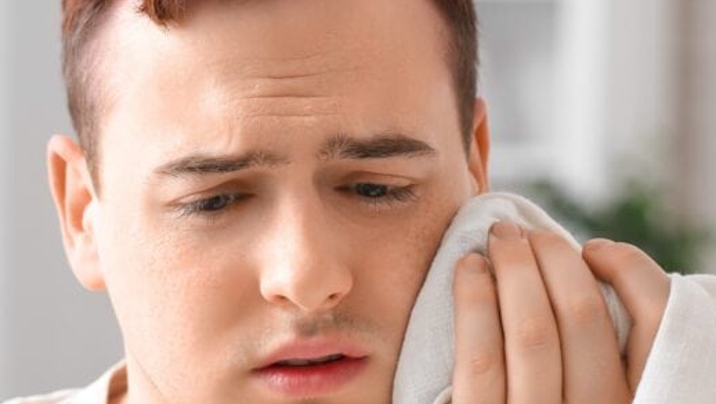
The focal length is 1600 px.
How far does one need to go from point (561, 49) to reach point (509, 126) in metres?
0.23

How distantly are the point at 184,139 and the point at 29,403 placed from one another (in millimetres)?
436

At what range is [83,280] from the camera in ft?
4.55

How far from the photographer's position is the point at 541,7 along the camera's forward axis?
401 centimetres

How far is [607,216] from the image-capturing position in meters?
3.49

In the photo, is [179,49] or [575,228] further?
[575,228]

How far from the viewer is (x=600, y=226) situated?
3483 millimetres

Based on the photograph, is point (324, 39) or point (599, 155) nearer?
point (324, 39)

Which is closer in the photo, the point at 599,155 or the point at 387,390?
the point at 387,390

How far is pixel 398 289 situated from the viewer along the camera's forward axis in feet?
3.92

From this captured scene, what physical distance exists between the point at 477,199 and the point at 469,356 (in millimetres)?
152

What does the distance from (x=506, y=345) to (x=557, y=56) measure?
2.89 meters

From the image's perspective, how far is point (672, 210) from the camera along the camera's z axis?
407 centimetres

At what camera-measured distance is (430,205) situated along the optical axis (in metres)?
1.22

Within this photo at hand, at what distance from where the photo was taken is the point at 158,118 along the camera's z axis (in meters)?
1.20

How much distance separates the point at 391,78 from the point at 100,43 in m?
0.24

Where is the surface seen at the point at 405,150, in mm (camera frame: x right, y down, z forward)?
(36, -39, 1202)

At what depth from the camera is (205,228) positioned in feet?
3.90

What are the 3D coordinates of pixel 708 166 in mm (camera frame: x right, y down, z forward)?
(884, -88, 4086)

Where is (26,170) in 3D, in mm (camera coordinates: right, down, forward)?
(-709, -67, 3404)

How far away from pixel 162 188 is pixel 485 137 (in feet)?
1.22
